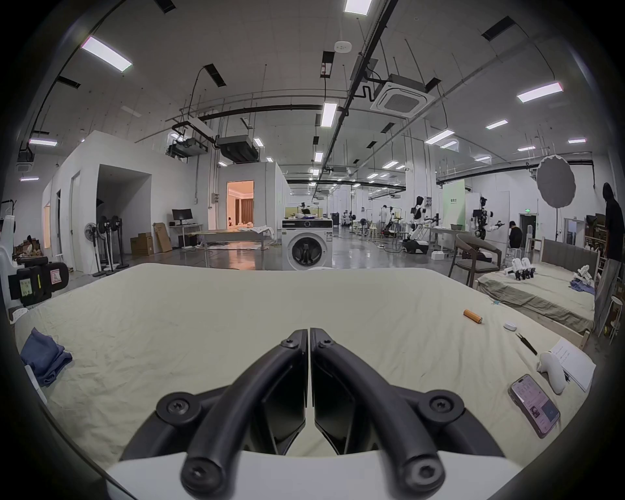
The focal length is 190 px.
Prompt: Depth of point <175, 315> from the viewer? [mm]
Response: The camera is 459 millimetres from point <175, 315>.

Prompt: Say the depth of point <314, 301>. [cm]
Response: Looks like 63.0 centimetres.

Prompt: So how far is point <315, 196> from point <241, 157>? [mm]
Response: Around 3642 millimetres, point to point.

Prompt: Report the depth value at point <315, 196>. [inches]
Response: Roughly 318.8 inches from the viewpoint.

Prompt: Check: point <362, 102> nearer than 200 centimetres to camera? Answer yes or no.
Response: no

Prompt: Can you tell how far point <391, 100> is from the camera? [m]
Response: Around 2.611 metres.

